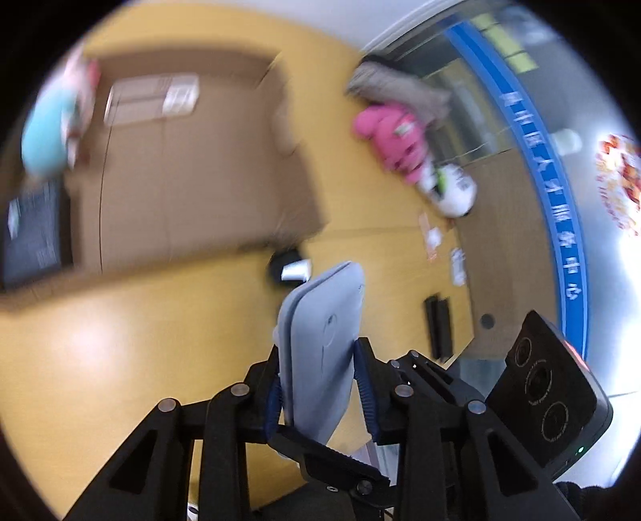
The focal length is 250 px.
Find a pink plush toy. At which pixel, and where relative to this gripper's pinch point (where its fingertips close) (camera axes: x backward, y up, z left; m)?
(390, 138), offset (-0.351, 0.348, -0.156)

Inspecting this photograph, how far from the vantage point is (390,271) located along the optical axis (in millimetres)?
497

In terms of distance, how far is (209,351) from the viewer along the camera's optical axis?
272 millimetres

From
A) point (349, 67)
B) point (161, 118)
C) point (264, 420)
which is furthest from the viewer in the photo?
point (349, 67)

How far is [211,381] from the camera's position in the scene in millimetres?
266

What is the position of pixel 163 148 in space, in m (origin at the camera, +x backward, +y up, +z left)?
(-0.257, 0.179, 0.220)

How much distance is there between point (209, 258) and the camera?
0.289 m

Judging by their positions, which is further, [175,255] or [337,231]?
[337,231]

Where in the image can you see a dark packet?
(34, 232)

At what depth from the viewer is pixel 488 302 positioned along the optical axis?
715mm

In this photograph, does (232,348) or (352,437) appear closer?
(232,348)

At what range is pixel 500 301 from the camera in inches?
26.74

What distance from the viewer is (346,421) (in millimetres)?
373

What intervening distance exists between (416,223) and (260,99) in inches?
18.21

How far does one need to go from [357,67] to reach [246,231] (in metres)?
0.744

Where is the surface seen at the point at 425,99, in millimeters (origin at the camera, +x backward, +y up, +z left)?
(-478, 460, -270)

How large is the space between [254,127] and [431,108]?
46.4 cm

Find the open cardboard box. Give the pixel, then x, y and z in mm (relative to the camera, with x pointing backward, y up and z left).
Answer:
(192,168), at (-282, 148, 178)

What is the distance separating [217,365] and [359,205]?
0.378 meters

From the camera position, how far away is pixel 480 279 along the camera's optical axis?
0.725 m
